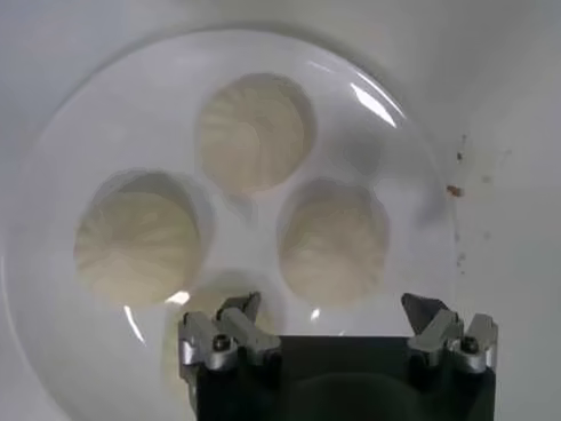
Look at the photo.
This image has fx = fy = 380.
Q: distance between the baozi at (334, 241) and the surface at (33, 270)? Roughly is fine.
It's about 210 millimeters.

What distance separates the surface at (355, 286) from the surface at (72, 74)? Roughly is fine.
Best guess: 261 millimeters.

Let me know the depth of the surface at (355, 286). Roughly is fine.
Somewhere near 290 millimeters.

